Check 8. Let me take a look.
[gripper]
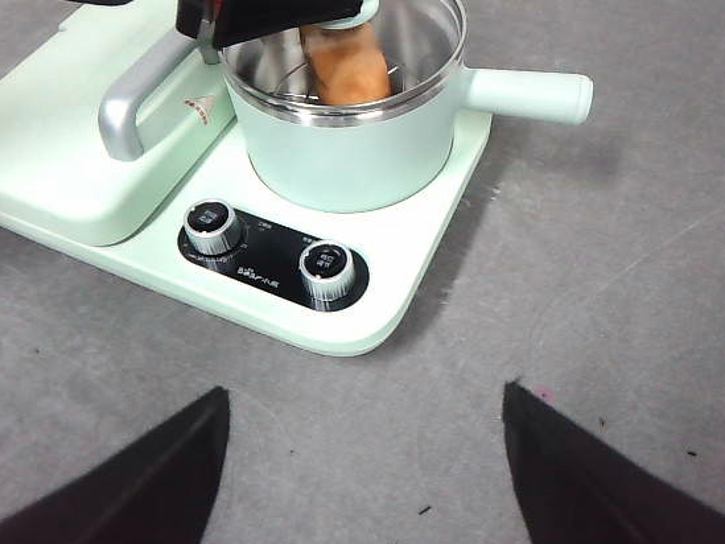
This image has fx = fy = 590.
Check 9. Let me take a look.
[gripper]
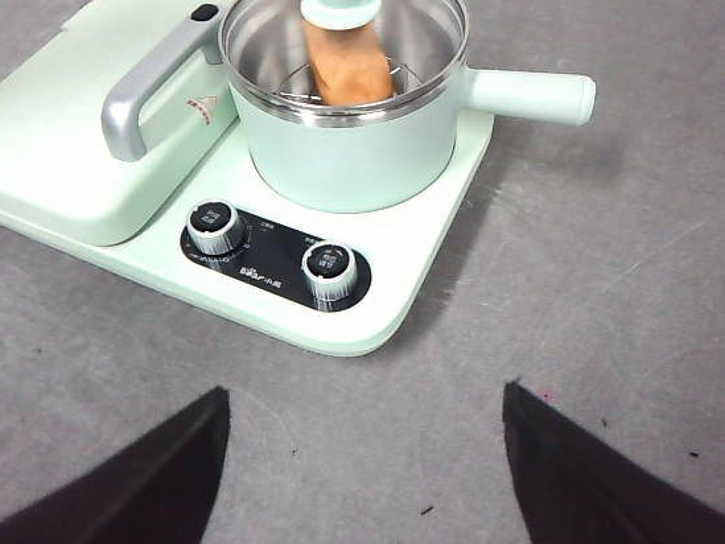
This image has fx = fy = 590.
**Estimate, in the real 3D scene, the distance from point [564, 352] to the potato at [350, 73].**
Roughly 23.3 cm

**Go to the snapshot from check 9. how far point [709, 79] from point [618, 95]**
Roughly 8.9 cm

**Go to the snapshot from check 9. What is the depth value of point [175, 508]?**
Roughly 9.6 cm

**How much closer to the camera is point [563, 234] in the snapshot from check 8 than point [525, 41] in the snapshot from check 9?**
13.4 cm

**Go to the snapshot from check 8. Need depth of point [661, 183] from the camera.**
Roughly 48.2 cm

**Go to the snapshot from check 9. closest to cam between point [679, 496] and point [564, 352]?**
Point [679, 496]

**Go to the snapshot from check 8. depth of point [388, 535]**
Roughly 34.4 cm

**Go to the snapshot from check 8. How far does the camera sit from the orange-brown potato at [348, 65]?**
Roughly 37.6 cm

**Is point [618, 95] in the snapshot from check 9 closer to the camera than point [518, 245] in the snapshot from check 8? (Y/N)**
N

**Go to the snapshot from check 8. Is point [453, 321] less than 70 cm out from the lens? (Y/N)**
Y

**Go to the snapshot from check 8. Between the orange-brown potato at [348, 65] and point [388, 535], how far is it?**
Roughly 28.4 cm

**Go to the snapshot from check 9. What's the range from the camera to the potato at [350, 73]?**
Roughly 37.7 cm

